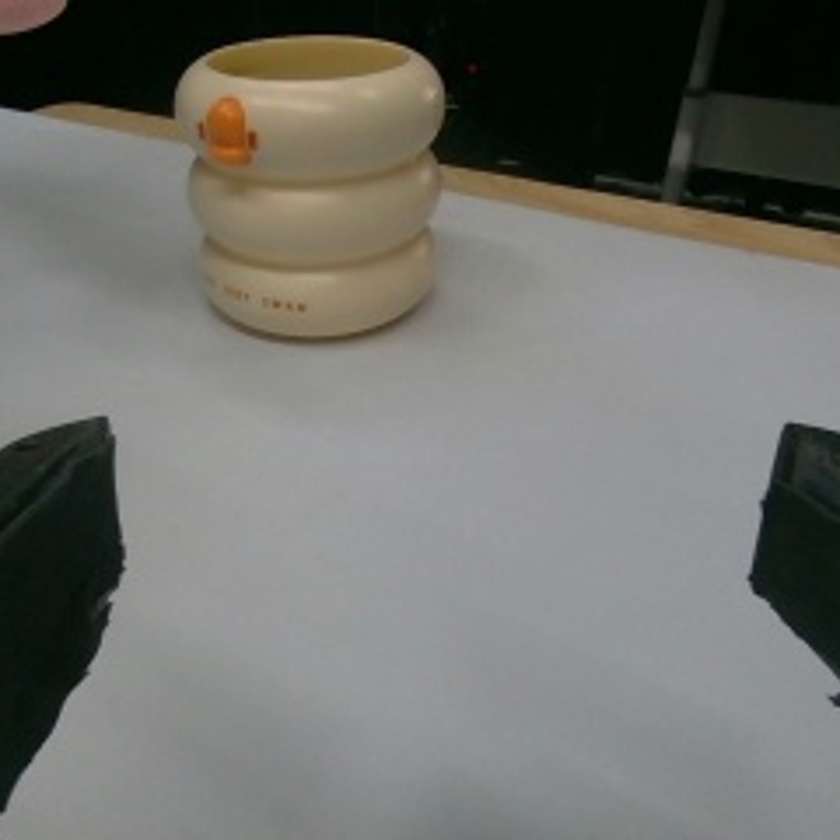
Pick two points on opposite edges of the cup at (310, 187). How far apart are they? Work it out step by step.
Real size ~ 9.5 cm
Edge pixels: (190, 187), (439, 187)
Size in pixels = 439 - 190 = 249 px
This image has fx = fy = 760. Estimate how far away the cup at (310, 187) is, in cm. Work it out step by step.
Depth = focal length * real size / size in pixels = 760 * 9.5 / 249 = 29.0 cm
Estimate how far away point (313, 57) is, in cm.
31.2
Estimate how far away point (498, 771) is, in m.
0.165
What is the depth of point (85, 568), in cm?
8.2
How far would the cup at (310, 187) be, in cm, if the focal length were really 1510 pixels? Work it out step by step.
Depth = focal length * real size / size in pixels = 1510 * 9.5 / 249 = 57.6 cm
